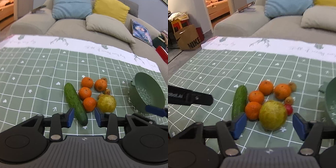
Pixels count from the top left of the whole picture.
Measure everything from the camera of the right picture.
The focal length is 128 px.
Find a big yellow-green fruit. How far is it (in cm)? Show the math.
Position in the image: (272, 115)
Edge pixels: (259, 112), (286, 119)
Size in the image = sqrt((286 - 259)^2 + (119 - 112)^2) = 28 px
Actual size ≈ 6.2 cm
Distance from the camera = focal length * actual size / size in the image = 128 * 6.2 / 28 = 28.3 cm
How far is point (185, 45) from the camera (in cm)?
165.4
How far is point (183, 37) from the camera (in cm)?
155.9
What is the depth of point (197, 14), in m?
1.733
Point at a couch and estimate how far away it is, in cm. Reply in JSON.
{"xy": [324, 36], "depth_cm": 63.8}
